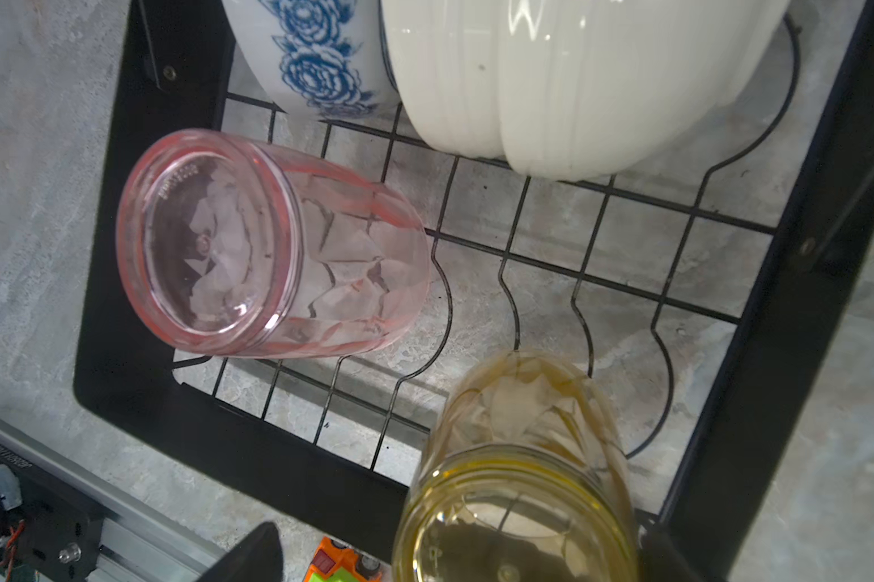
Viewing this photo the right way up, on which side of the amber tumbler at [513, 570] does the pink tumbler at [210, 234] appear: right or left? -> left
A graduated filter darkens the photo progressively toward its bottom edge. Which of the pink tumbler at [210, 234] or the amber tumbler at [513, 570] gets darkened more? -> the amber tumbler
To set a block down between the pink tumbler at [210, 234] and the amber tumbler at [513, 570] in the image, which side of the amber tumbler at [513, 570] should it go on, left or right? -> left
